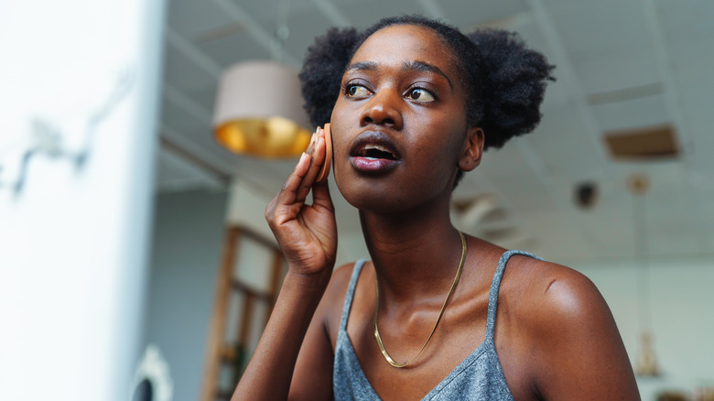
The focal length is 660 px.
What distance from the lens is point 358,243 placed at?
737 cm

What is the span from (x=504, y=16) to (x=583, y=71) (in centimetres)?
80

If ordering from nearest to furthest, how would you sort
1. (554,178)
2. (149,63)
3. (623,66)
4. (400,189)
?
1. (149,63)
2. (400,189)
3. (623,66)
4. (554,178)

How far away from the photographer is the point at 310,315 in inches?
35.4

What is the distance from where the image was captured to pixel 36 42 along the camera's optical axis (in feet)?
2.19

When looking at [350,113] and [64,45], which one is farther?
[350,113]

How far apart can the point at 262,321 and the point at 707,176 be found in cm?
420

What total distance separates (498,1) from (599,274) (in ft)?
17.6

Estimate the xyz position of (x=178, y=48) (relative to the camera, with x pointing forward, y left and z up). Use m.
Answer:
(4.13, 1.12, 0.95)

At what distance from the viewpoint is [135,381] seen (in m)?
0.52

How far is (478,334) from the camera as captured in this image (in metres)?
0.84

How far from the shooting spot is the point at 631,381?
0.73 meters

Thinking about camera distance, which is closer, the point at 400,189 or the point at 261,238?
the point at 400,189

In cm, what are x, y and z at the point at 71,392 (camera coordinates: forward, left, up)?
(49, 21, -14)

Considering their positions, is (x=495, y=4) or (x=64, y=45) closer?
(x=64, y=45)

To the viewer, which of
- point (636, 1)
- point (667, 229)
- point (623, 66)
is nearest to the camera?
point (636, 1)

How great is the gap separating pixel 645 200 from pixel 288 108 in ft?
13.3

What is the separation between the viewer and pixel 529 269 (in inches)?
32.7

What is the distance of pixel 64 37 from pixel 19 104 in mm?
83

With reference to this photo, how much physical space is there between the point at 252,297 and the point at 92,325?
599cm

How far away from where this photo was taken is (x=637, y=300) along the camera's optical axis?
7680mm

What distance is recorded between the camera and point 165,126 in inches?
204

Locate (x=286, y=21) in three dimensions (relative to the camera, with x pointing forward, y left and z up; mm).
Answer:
(3771, 402, 1027)
